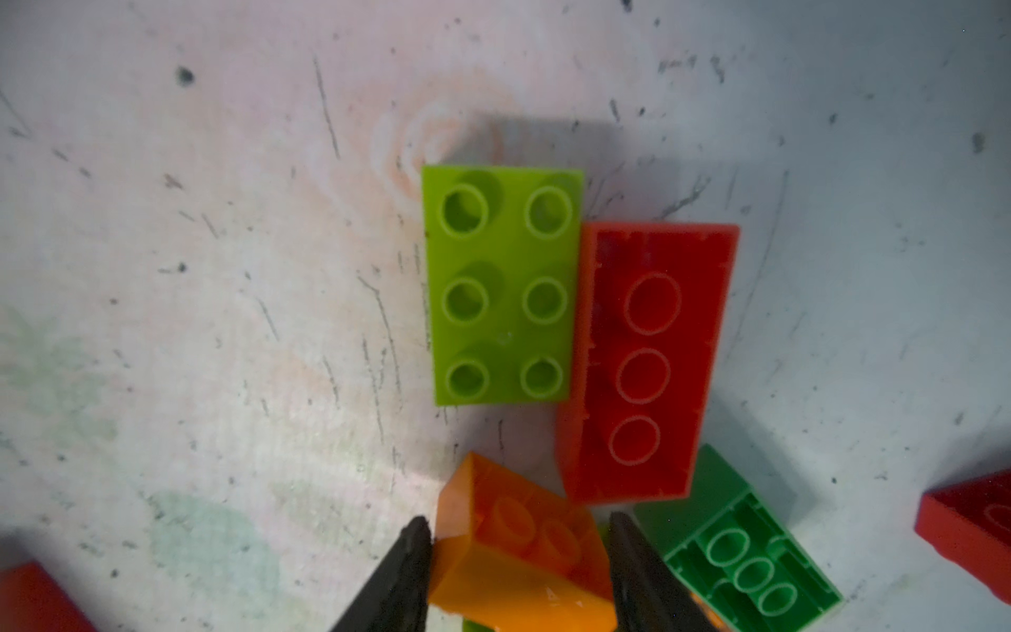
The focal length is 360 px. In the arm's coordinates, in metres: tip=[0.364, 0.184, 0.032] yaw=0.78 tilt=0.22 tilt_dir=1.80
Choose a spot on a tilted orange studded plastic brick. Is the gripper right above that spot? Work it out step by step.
Tilted orange studded plastic brick: pixel (509, 559)
Where the gripper would land: (512, 528)
Error right in the image ≈ -0.002 m
Error up in the image ≈ 0.005 m, ignoring height (the point only appears below the landing spot because of the viewpoint)
Image right, in the arm's axes = (cos(yaw), sin(yaw)) = (cos(0.78), sin(0.78)) = (0.711, 0.703)
Image up, in the arm's axes = (-sin(yaw), cos(yaw)) = (-0.703, 0.711)
Move = error right × image right + error up × image up = -0.002 × (0.711, 0.703) + 0.005 × (-0.703, 0.711) = (-0.005, 0.002) m
Target = tip + move = (0.364, 0.184) + (-0.005, 0.002) = (0.359, 0.186) m
Distance to move = √((-0.005)² + 0.002²) = 0.005 m
Lined up (within 0.02 m)? 0.005 < 0.02, so yes
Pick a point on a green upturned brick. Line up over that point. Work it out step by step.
Green upturned brick: pixel (738, 546)
Where the gripper would land: (512, 528)
Error right in the image ≈ 0.067 m
Error up in the image ≈ -0.010 m
Image right, in the arm's axes = (cos(yaw), sin(yaw)) = (cos(0.78), sin(0.78)) = (0.711, 0.703)
Image up, in the arm's axes = (-sin(yaw), cos(yaw)) = (-0.703, 0.711)
Move = error right × image right + error up × image up = 0.067 × (0.711, 0.703) + (-0.010) × (-0.703, 0.711) = (0.055, 0.040) m
Target = tip + move = (0.364, 0.184) + (0.055, 0.040) = (0.419, 0.224) m
Distance to move = √(0.055² + 0.040²) = 0.068 m
Lined up to begin with (within 0.02 m)? 0.068 ≥ 0.02, so no
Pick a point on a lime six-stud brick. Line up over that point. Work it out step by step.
Lime six-stud brick: pixel (504, 285)
Where the gripper would land: (512, 528)
Error right in the image ≈ -0.003 m
Error up in the image ≈ 0.062 m
Image right, in the arm's axes = (cos(yaw), sin(yaw)) = (cos(0.78), sin(0.78)) = (0.711, 0.703)
Image up, in the arm's axes = (-sin(yaw), cos(yaw)) = (-0.703, 0.711)
Move = error right × image right + error up × image up = -0.003 × (0.711, 0.703) + 0.062 × (-0.703, 0.711) = (-0.046, 0.042) m
Target = tip + move = (0.364, 0.184) + (-0.046, 0.042) = (0.318, 0.226) m
Distance to move = √((-0.046)² + 0.042²) = 0.062 m
Lined up to begin with (within 0.02 m)? 0.062 ≥ 0.02, so no
